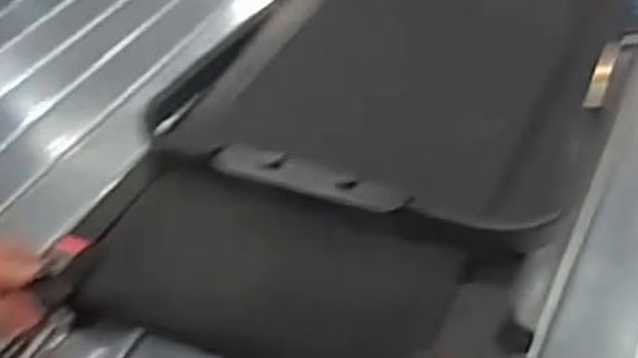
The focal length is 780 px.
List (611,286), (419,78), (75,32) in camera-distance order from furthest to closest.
(75,32), (419,78), (611,286)

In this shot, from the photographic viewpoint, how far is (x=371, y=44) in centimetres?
122.2

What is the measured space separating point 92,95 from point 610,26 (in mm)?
852

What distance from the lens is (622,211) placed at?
2.952 ft

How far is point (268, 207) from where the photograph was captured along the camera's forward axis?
34.32 inches

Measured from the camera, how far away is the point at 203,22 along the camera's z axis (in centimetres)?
148.3

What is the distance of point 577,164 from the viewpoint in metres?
0.965

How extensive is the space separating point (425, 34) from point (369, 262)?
0.533m

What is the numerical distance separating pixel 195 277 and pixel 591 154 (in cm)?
51.6

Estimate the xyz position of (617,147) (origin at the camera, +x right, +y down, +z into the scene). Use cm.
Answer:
(38.8, -4.1, 97.7)

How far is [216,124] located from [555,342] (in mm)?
547

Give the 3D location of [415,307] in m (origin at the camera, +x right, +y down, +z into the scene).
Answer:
(0.098, 0.129, 0.774)

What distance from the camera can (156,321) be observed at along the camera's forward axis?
0.868 m

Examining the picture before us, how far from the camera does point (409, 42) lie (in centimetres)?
122.0

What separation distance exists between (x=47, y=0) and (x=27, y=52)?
0.187 metres

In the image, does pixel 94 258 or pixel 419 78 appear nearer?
pixel 94 258

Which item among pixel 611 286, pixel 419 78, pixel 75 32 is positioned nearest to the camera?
pixel 611 286

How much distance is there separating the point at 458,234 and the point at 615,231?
0.713 feet

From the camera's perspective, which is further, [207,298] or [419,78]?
[419,78]

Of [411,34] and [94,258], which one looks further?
[411,34]

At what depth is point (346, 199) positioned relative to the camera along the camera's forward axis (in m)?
0.795

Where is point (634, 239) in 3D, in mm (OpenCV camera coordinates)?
(363, 70, 864)

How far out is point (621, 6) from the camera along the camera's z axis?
117.5 cm
